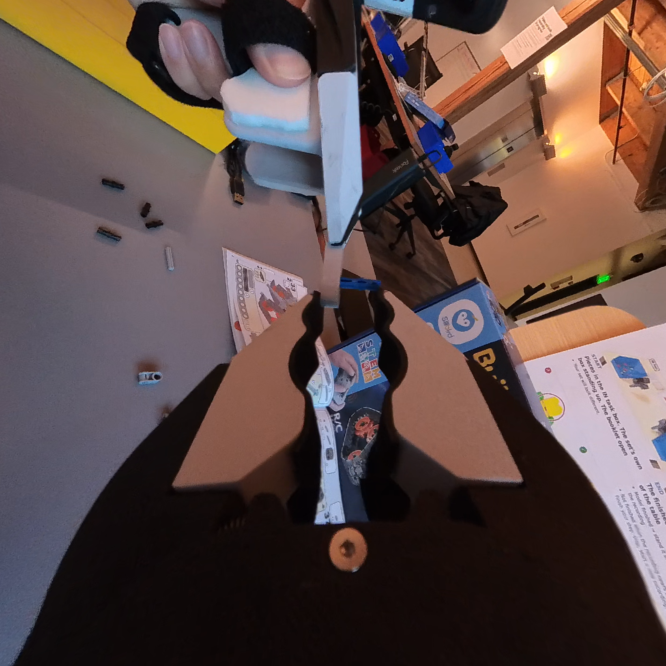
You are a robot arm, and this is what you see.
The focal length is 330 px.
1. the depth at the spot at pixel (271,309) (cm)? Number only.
40.0
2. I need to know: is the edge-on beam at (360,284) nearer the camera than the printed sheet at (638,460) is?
yes
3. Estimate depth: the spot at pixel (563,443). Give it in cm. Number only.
34.0
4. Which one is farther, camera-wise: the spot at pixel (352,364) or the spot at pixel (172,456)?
spot at pixel (352,364)
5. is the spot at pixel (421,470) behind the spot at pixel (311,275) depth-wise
no
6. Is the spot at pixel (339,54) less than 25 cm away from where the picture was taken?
yes
